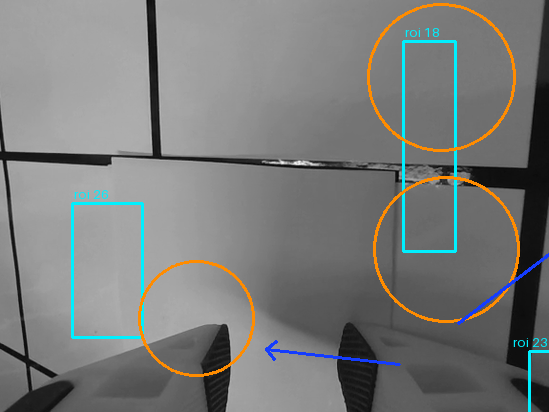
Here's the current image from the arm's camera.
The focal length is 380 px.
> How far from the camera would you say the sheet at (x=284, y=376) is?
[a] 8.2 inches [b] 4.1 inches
b
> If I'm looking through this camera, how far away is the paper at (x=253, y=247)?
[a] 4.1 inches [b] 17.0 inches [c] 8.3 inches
a
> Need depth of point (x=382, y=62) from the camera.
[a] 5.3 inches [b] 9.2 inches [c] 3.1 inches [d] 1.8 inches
c
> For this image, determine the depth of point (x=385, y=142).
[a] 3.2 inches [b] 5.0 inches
a
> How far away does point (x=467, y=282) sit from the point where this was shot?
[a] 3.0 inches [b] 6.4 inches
a
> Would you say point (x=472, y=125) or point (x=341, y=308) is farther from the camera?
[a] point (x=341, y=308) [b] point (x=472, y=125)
a
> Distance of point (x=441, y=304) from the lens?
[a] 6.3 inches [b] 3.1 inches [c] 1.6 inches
b
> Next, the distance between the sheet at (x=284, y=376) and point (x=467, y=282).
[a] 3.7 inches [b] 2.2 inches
b
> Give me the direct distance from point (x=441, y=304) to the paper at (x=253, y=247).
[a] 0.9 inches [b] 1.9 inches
b
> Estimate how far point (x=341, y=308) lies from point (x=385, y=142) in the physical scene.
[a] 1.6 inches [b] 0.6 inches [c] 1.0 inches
a
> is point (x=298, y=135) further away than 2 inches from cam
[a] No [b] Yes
b
